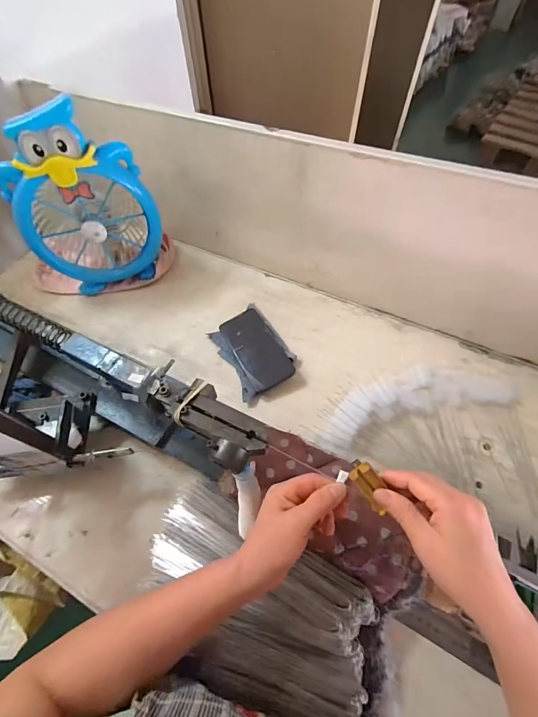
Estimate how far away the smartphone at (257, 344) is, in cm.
57.8
